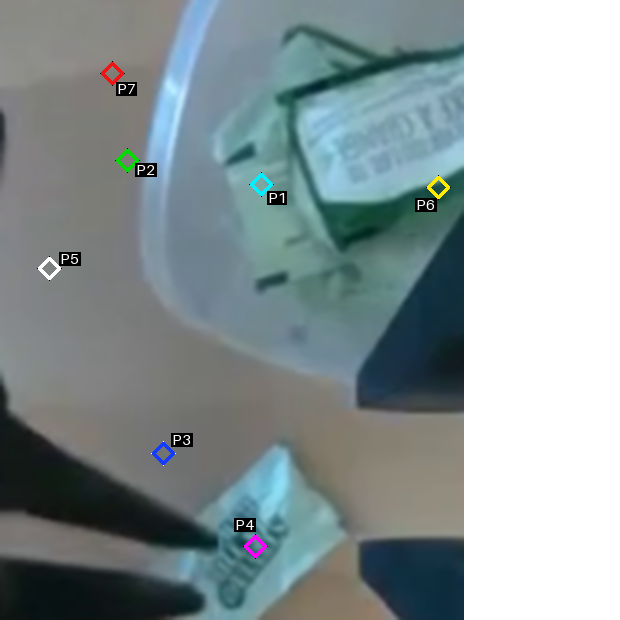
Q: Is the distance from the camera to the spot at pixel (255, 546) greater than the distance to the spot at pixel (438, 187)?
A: Yes.
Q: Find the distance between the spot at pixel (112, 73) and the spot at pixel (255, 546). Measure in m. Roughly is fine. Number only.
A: 0.14
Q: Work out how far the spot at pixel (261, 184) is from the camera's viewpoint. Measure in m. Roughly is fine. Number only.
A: 0.23
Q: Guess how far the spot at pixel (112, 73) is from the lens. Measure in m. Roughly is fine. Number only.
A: 0.30
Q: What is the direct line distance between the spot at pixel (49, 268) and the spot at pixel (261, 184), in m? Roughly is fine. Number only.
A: 0.10
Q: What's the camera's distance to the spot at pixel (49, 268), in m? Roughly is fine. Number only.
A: 0.31
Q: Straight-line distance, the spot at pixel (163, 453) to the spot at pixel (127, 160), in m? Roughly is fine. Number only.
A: 0.08
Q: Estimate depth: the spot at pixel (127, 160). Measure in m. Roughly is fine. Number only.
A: 0.29
